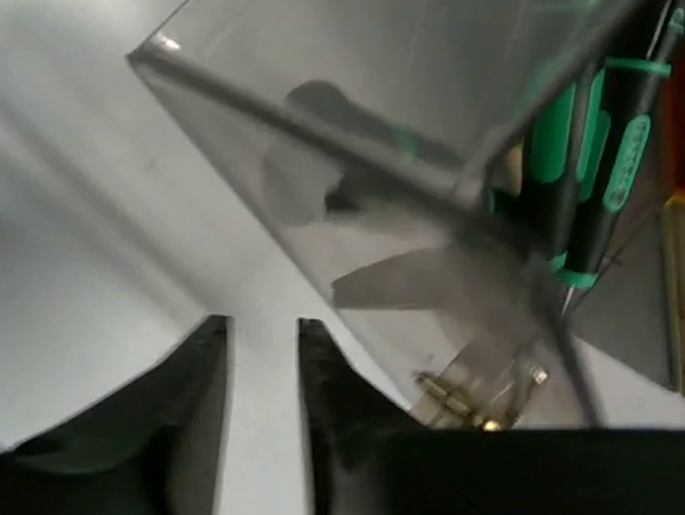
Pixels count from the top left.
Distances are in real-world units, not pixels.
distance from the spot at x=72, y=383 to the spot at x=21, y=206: 2.6 inches
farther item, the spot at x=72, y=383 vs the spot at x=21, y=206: The spot at x=72, y=383
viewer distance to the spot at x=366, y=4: 8.0 inches
